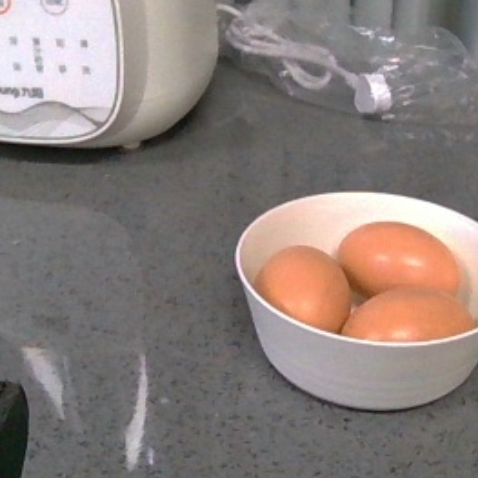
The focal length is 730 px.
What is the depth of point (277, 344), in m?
0.291
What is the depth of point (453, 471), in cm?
26.9
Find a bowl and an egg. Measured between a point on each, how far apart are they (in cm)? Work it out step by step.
Bowl: pixel (362, 375), depth ≈ 27.4 cm
Egg: pixel (302, 280), depth ≈ 30.3 cm
Offset in the image plane ≈ 4.0 cm
Depth offset = 30.3 − 27.4 = 2.9 cm
Distance = √(offset in the image plane² + depth offset²) = √(4.0² + 2.9²) = 4.9 cm
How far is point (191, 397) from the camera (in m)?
0.302
